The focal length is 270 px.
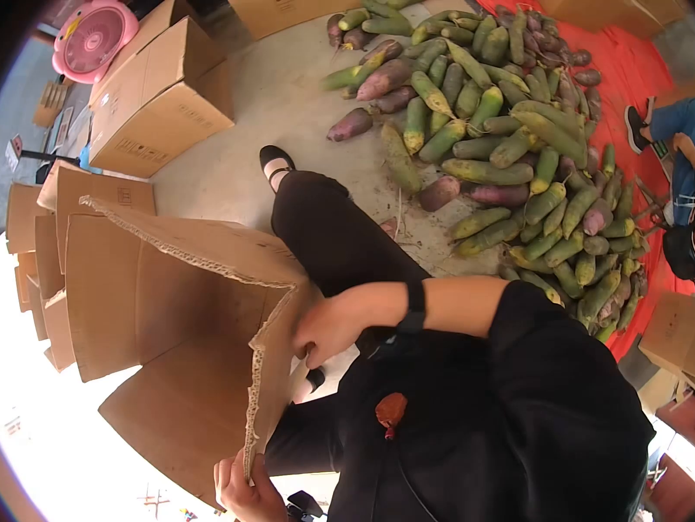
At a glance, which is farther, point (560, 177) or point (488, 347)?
point (560, 177)

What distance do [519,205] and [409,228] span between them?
1.069 feet

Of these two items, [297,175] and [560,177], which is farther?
[560,177]

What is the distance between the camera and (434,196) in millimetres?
665

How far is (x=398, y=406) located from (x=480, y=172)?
0.598 metres

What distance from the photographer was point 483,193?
0.647 metres

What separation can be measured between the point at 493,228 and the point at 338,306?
55.7cm

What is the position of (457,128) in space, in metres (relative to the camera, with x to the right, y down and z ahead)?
(0.288, -0.358, 0.610)

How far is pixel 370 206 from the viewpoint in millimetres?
732

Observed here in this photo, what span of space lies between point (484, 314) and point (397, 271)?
17.3 cm

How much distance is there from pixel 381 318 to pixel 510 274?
56.5 centimetres

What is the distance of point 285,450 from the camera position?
41.0cm

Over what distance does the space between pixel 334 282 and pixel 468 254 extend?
45.9 centimetres

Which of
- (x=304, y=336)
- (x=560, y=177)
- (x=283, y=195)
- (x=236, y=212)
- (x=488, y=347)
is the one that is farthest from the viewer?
(x=236, y=212)

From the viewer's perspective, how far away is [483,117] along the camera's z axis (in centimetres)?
56.9

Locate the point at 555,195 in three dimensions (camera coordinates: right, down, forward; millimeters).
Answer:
(545, -175, 534)

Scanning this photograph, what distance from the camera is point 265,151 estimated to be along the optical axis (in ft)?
2.444

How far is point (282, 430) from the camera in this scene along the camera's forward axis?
425mm

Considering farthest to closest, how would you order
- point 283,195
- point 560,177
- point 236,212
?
point 236,212 → point 560,177 → point 283,195

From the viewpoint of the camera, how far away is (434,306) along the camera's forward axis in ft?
0.868

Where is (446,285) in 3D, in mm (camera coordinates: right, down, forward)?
(103, 26, 265)

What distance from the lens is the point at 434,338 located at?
280 mm
